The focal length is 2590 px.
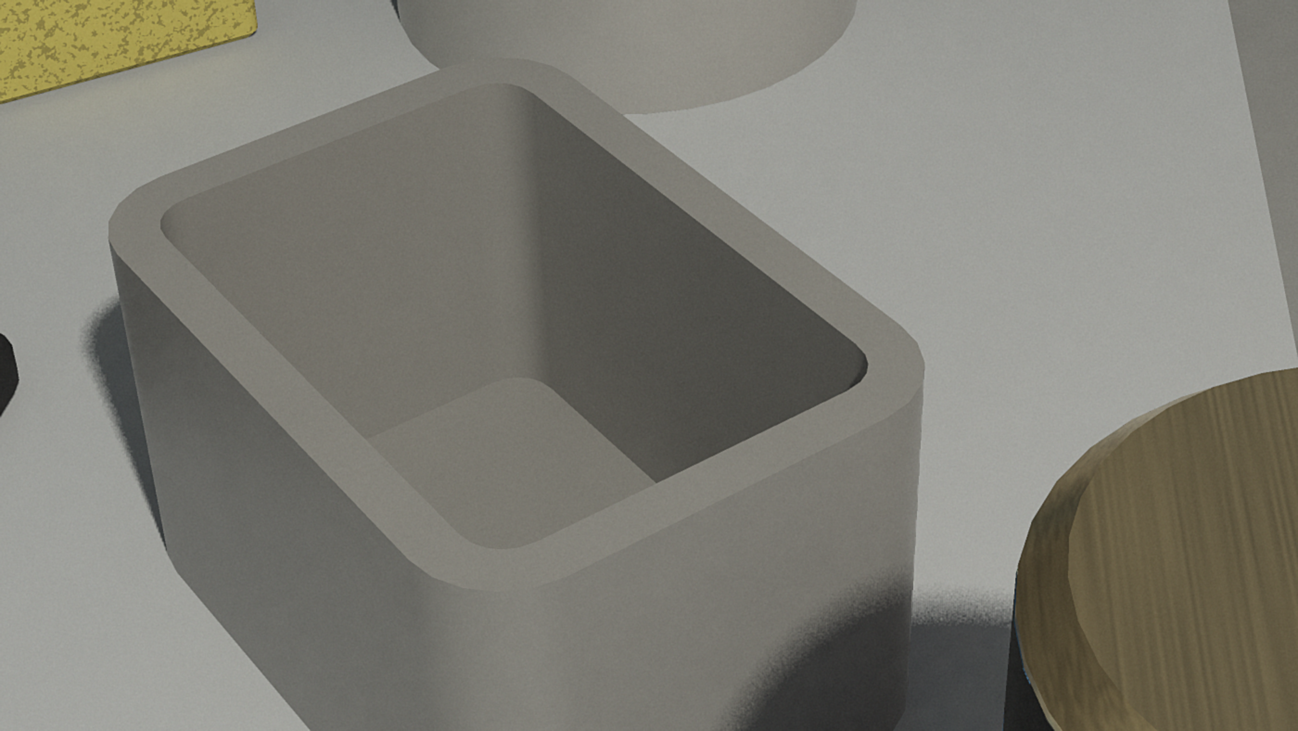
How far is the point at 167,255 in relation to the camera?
0.36m

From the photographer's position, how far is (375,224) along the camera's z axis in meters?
0.39

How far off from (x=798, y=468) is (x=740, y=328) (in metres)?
0.05

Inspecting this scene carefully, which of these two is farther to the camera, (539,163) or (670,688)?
(539,163)

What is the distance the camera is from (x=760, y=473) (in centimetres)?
31.8

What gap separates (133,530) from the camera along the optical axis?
402 millimetres

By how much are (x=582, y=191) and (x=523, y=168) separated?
0.052ft

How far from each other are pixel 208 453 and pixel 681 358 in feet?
0.23

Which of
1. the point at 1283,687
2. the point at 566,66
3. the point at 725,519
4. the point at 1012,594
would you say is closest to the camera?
the point at 1283,687

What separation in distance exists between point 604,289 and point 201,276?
0.07 meters

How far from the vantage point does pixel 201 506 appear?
14.58 inches

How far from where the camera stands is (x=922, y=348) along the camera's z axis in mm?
433

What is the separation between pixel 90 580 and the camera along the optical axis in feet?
1.29

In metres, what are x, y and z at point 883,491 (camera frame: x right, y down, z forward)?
(0.030, 0.016, 0.333)

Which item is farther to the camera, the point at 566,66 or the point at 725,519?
the point at 566,66

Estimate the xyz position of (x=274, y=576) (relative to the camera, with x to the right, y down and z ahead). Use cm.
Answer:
(-5.1, 2.9, 35.4)

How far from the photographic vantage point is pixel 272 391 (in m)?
0.33
